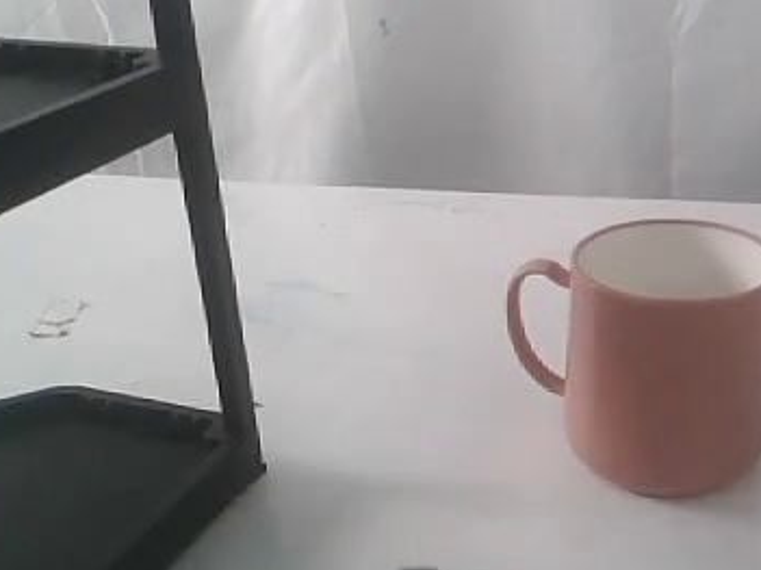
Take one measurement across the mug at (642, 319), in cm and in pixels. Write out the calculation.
Real size ≈ 11.6 cm
Endpoints: (632, 491), (648, 221)
Size in pixels = √((648 - 632)² + (491 - 221)²) = 270 px
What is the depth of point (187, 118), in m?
0.374
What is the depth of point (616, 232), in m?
0.453
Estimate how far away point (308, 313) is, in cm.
60.1
